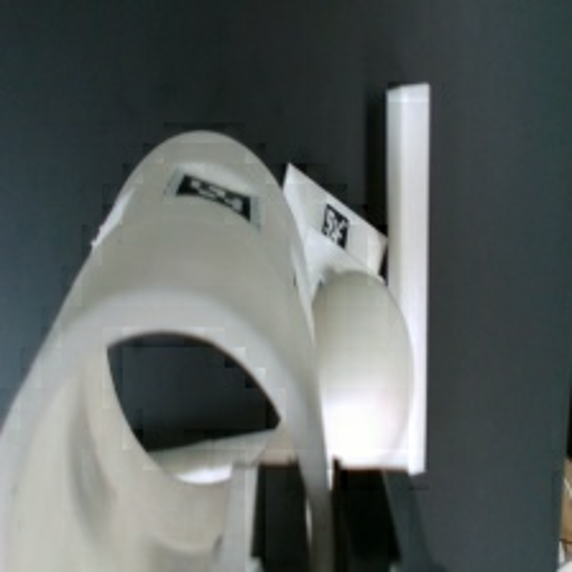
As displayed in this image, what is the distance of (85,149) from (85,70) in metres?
0.032

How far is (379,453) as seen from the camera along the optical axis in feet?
0.645

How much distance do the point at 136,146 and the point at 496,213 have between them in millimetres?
291

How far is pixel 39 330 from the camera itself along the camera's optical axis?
0.312 meters

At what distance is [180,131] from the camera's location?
0.306m

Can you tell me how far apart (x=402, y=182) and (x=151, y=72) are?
7.49 inches

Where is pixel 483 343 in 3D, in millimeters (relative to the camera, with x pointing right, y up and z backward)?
(167, -30, -350)

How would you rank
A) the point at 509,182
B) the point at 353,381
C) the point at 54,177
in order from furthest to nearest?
the point at 509,182, the point at 54,177, the point at 353,381

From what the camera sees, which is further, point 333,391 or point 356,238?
point 356,238

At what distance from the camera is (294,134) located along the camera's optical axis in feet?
1.033

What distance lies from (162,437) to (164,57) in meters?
0.169

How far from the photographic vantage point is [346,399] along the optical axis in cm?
19.4

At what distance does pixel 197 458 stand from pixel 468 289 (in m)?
0.238

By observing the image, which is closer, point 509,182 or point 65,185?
point 65,185

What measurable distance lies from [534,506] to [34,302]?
0.439 meters

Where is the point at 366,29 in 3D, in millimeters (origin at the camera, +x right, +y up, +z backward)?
(59, 109, -311)

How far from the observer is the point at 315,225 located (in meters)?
0.304

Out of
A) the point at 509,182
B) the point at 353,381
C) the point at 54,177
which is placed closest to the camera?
the point at 353,381

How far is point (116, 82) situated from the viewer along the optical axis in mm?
298

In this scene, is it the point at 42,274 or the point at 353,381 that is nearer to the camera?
the point at 353,381

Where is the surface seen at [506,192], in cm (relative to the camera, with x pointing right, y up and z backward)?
(18.0, 4.1, -33.7)

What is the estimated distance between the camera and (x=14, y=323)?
0.310m

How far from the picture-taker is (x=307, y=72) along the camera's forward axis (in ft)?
1.020
